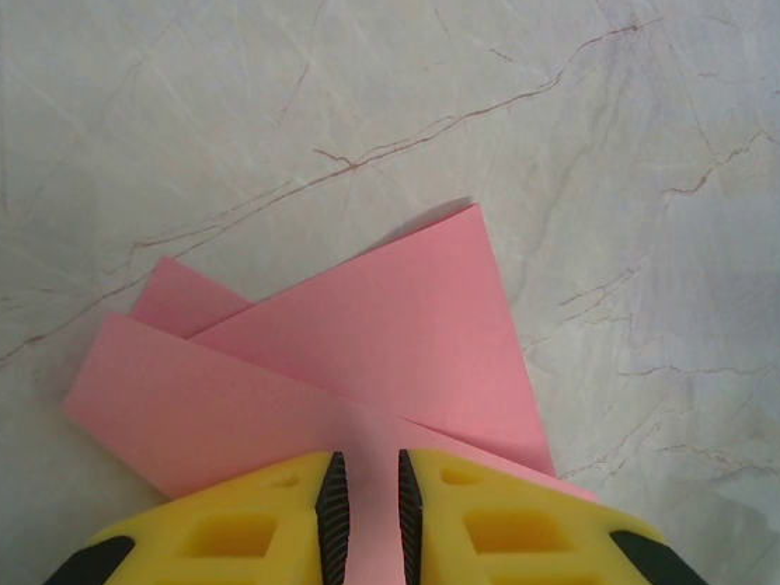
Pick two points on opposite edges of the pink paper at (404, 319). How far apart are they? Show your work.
Actual size ≈ 3.6 cm
Endpoints: (373, 405), (440, 222)
Size in the image = √((440 − 373)² + (405 − 222)²) = 195 px
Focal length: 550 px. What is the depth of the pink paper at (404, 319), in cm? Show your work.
Depth = focal length × actual size ÷ size in the image = 550 × 3.6 ÷ 195 = 10.2 cm
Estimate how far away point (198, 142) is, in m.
0.08
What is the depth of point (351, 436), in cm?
9.6
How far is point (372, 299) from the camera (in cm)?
9.8
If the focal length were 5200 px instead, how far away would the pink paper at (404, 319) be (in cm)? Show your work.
Depth = focal length × actual size ÷ size in the image = 5200 × 3.6 ÷ 195 = 96.0 cm
